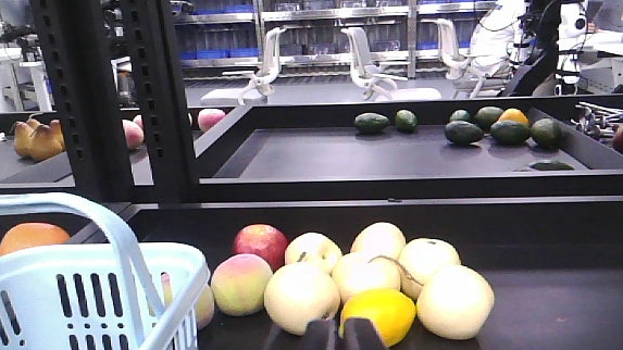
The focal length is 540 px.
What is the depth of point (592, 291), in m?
0.68
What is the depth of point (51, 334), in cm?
51.6
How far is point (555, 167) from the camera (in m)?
0.99
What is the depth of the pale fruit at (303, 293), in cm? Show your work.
Actual size ≈ 8.0 cm
Endpoints: (267, 313), (331, 279)
Size in the image = √((331 - 267)² + (313 - 279)²) = 72 px
Distance from the camera = focal length · actual size / size in the image = 540 · 8.0 / 72 = 60.0 cm
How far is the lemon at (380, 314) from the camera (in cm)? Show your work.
Actual size ≈ 7.5 cm
Endpoints: (344, 304), (411, 323)
Size in the image = √((411 - 344)² + (323 - 304)²) = 70 px
Distance from the camera = focal length · actual size / size in the image = 540 · 7.5 / 70 = 57.9 cm
